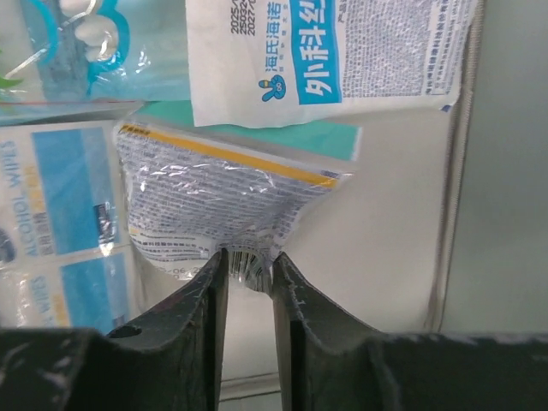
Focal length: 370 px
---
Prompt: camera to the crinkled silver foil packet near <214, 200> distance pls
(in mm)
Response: 127

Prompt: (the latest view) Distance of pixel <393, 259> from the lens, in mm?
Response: 192

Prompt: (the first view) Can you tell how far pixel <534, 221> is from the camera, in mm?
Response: 140

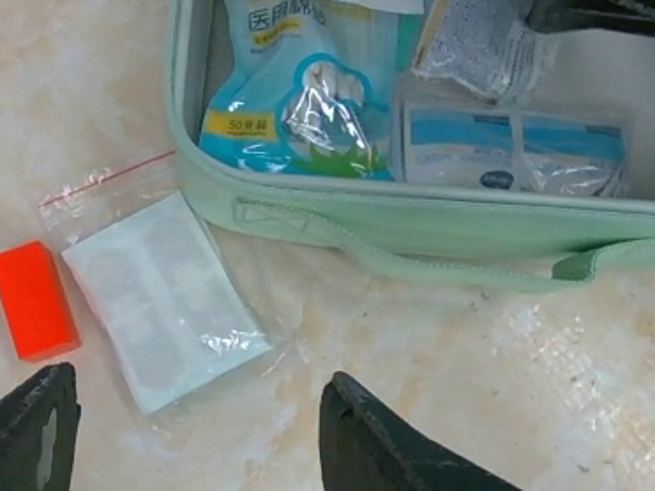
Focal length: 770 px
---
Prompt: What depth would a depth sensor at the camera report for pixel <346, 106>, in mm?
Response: 357

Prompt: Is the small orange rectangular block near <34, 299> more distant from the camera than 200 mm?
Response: yes

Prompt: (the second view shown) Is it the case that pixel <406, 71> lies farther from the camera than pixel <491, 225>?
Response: yes

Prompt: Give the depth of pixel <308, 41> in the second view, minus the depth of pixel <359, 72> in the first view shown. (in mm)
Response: 226

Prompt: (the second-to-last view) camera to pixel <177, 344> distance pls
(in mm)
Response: 61

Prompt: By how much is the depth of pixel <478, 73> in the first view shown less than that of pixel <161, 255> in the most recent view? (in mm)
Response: 201

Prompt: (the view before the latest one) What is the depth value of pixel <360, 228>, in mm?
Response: 182

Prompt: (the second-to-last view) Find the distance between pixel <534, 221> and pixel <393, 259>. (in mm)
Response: 67

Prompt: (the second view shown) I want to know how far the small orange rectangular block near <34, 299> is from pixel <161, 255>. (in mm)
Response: 63

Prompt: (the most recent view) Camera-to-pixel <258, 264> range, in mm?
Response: 367

